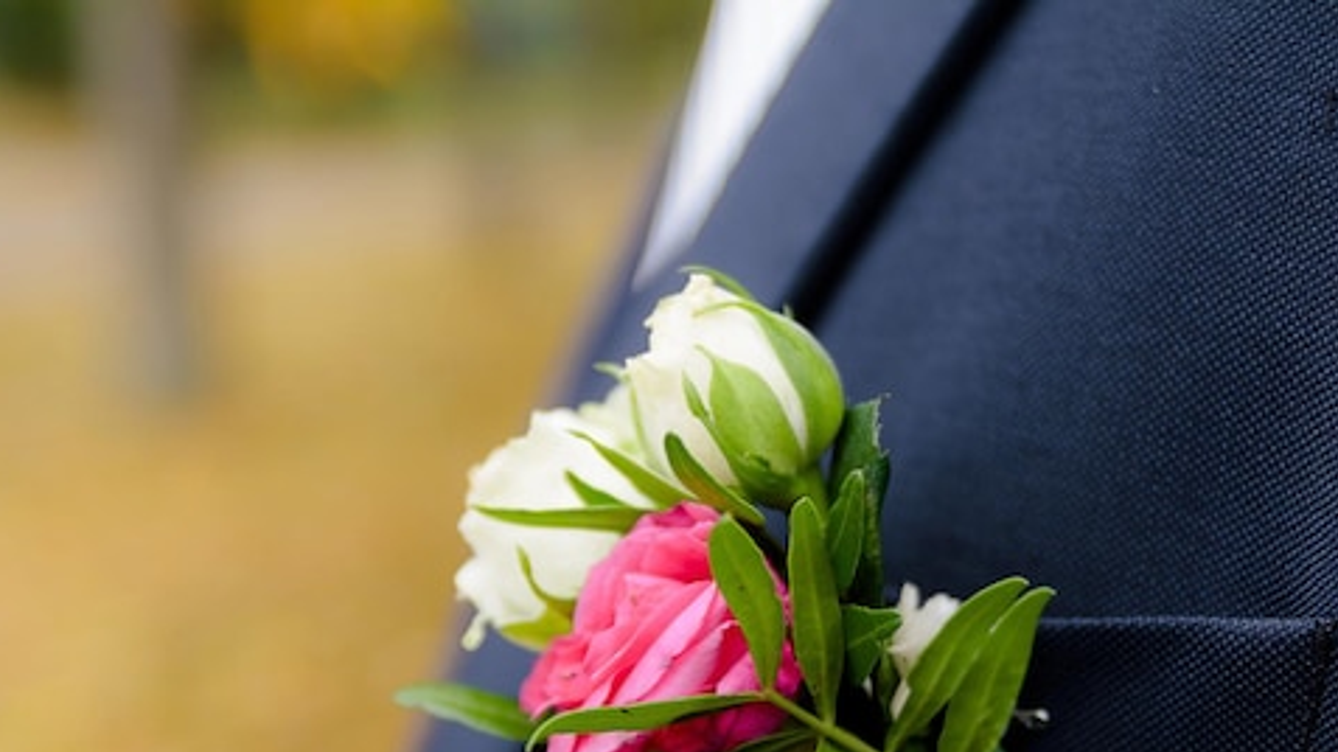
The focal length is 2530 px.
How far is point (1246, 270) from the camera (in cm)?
30.8
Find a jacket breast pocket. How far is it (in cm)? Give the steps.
Pixel: (1171, 719)
Endpoints: (1011, 742), (1322, 697)
Apparent size = sqrt((1322 - 1011)^2 + (742 - 697)^2) = 314 px
Physical size: about 3.8 cm
Distance from the camera = focal length * physical size / apparent size = 2530 * 3.8 / 314 = 30.6 cm
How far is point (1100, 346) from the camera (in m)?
0.317
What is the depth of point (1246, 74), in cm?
31.1
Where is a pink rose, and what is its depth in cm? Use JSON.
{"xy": [649, 660], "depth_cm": 29.0}
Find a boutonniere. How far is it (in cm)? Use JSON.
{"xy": [764, 660], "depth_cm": 29.0}
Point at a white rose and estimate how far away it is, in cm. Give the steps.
Pixel: (528, 551)
Endpoints: (475, 646), (618, 388)
Apparent size = sqrt((618 - 475)^2 + (646 - 388)^2) = 295 px
Physical size: about 3.7 cm
Distance from the camera = focal length * physical size / apparent size = 2530 * 3.7 / 295 = 31.7 cm
